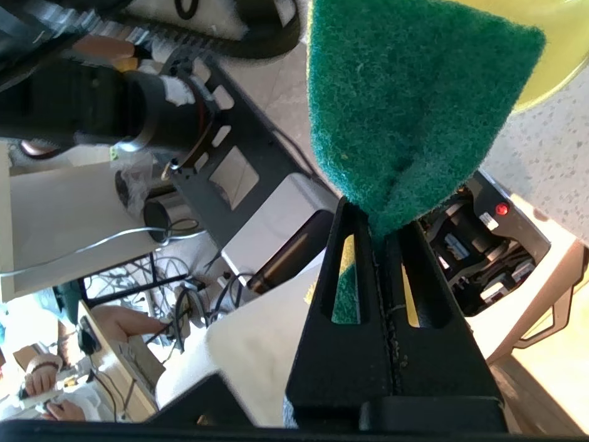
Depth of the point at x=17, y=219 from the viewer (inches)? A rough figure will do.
~65 in
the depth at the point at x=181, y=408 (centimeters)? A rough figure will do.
~20 cm
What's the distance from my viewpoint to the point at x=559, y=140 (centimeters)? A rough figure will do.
~27 cm
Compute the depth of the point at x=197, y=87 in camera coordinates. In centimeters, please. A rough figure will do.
~48 cm
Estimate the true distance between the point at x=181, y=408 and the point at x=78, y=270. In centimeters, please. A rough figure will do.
~169 cm
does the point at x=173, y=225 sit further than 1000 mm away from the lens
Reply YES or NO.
YES
